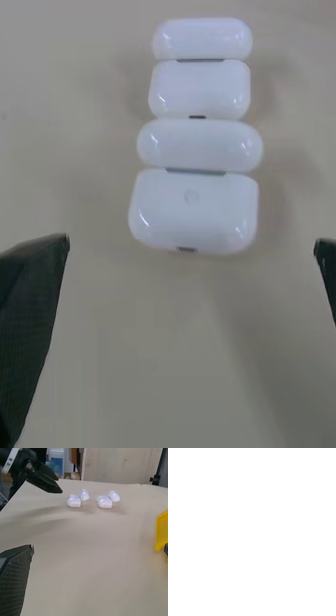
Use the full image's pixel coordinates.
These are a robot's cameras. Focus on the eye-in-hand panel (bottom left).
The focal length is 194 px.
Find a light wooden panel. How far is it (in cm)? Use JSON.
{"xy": [125, 452], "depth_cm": 100.3}
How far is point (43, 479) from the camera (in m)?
0.383
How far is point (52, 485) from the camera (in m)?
0.400
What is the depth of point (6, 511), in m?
0.390
